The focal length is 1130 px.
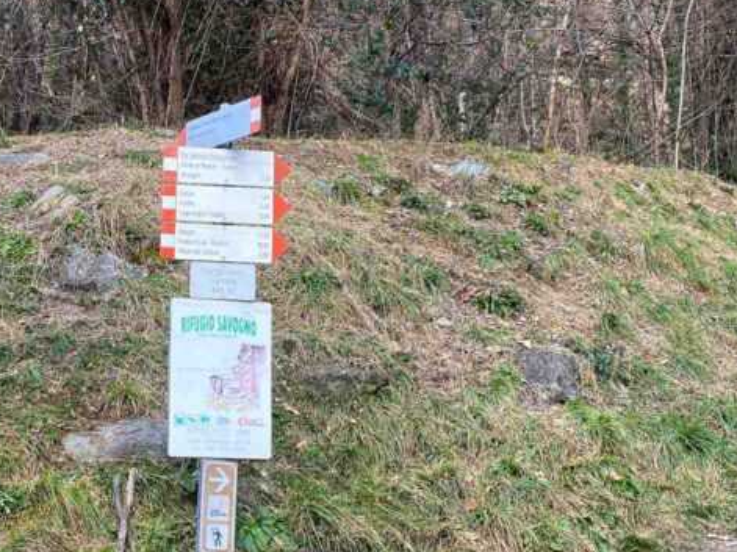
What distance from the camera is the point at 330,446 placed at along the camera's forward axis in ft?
16.9

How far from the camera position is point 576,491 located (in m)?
5.49

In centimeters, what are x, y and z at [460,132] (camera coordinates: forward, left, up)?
(1142, -88, 141)

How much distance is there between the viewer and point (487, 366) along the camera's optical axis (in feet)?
20.6

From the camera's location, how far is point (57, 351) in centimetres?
526

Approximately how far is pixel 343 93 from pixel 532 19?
2.36 m

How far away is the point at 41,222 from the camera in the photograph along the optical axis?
6306 millimetres

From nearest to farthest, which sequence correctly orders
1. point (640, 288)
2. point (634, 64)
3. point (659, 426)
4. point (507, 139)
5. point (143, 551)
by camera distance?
point (143, 551) < point (659, 426) < point (640, 288) < point (507, 139) < point (634, 64)

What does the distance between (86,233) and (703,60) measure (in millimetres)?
12049

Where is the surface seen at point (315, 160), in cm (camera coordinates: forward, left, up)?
(855, 41, 87)

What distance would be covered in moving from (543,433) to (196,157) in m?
2.44

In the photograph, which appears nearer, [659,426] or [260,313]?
[260,313]

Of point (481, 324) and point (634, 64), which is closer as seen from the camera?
point (481, 324)

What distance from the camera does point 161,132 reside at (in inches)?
333

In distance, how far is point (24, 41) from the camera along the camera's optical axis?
34.6 ft

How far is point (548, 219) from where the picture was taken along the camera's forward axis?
28.1 feet

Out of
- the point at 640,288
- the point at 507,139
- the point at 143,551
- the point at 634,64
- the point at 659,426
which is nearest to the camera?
the point at 143,551

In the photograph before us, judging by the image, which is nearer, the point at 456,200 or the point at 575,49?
the point at 456,200

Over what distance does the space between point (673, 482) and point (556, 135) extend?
7908 millimetres

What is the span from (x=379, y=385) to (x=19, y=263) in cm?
205

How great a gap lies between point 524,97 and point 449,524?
8.96 metres

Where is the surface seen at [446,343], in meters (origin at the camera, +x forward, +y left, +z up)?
(6.41, -0.43, -0.38)

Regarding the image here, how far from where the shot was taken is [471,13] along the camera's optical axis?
10.9 m
